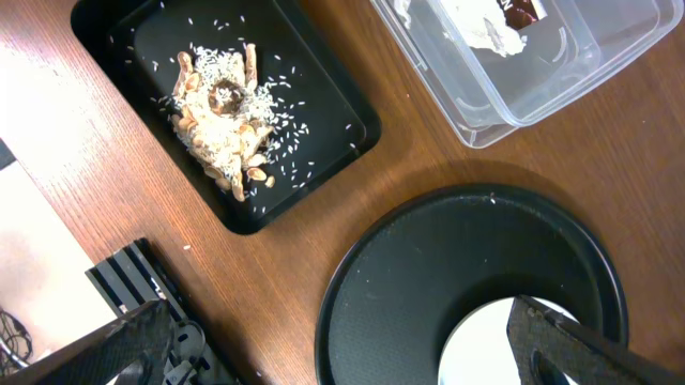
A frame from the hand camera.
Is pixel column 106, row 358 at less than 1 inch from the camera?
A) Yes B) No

B) No

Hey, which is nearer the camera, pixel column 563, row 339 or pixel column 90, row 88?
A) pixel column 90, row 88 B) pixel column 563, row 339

B) pixel column 563, row 339

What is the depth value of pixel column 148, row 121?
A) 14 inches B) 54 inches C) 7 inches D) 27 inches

A) 14 inches

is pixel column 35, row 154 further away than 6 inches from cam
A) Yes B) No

A) Yes

